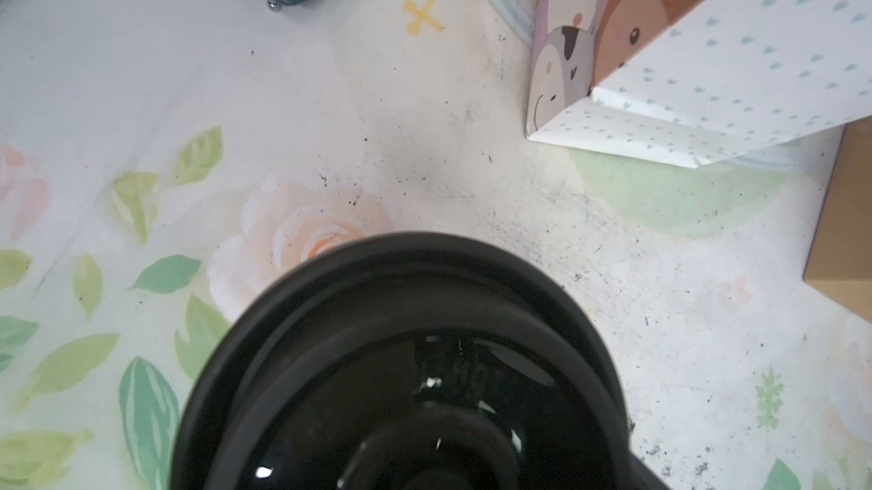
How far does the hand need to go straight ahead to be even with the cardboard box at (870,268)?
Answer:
About 0.13 metres.
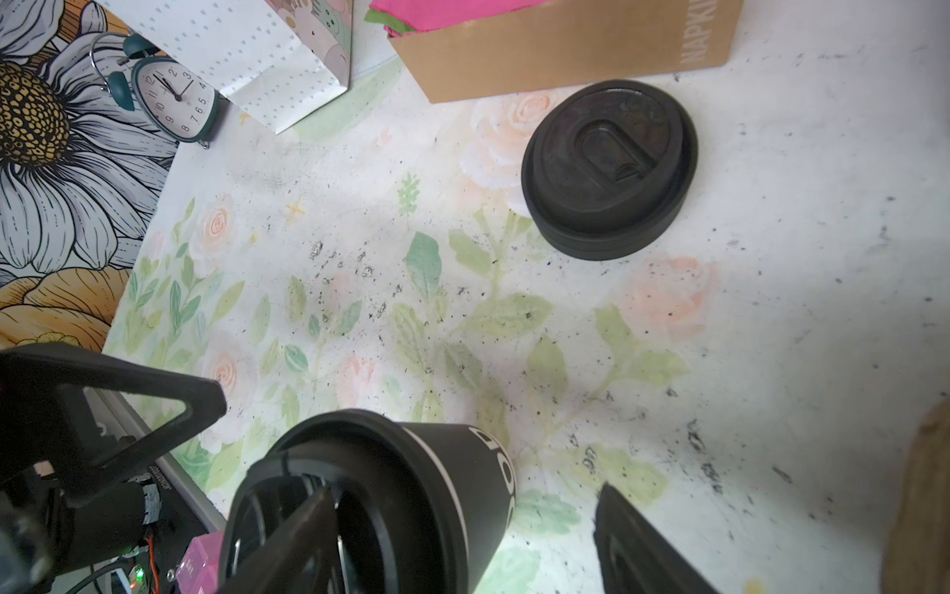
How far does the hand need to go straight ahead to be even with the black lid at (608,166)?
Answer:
About 0.12 metres.
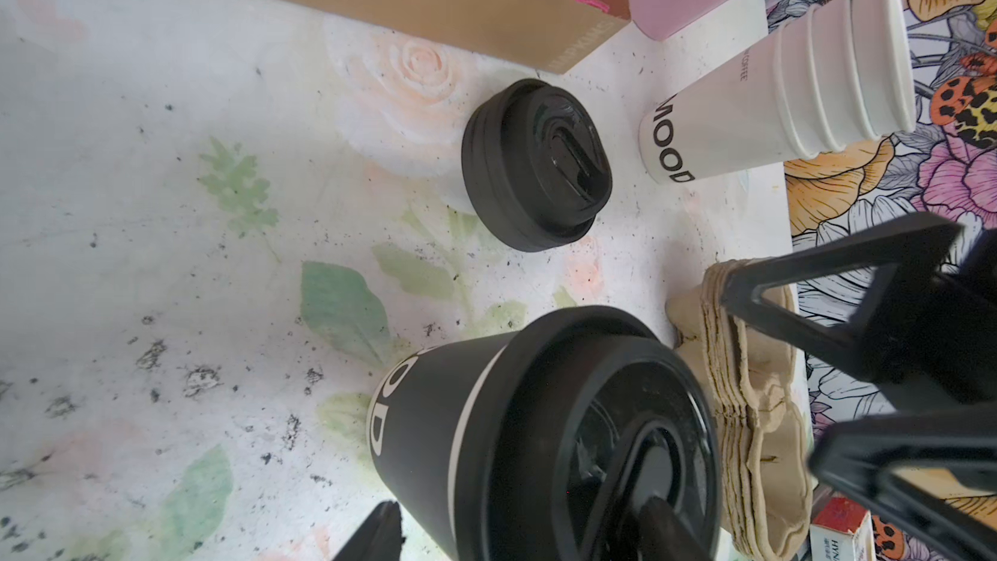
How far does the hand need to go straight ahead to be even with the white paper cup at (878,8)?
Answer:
About 0.20 metres.
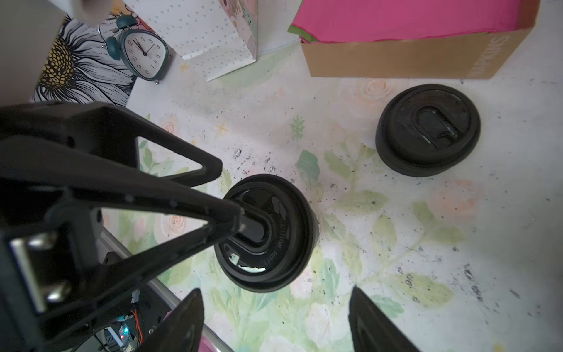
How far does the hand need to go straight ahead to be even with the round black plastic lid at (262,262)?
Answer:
About 0.04 metres.
